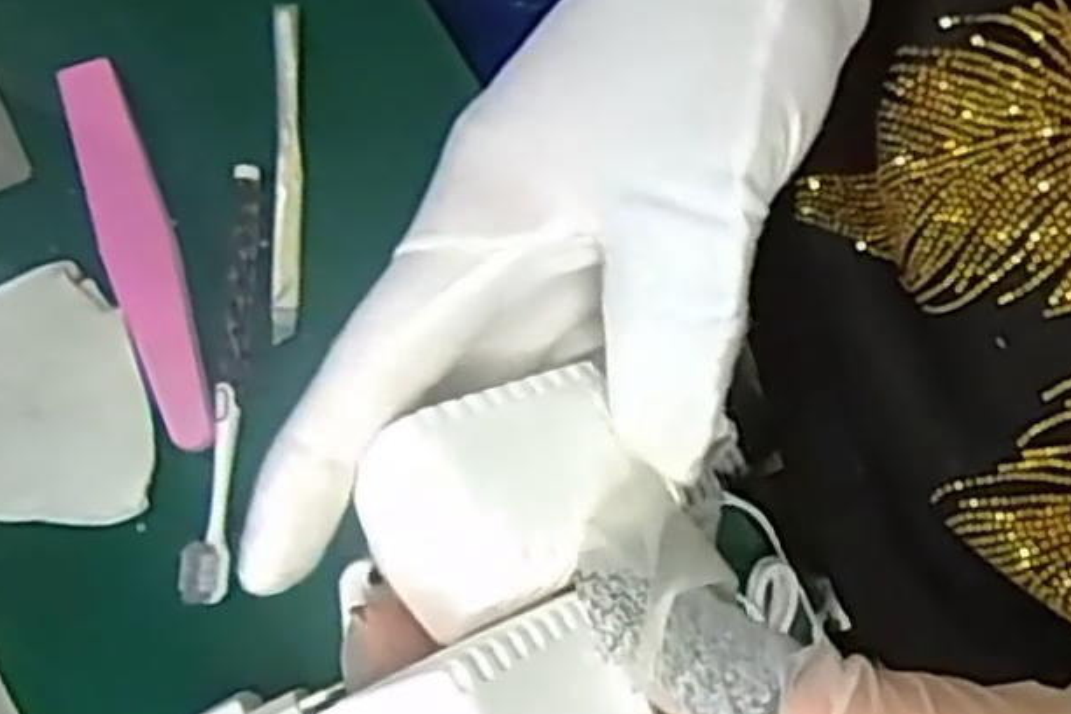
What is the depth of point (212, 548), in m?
0.49
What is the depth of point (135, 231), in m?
0.51
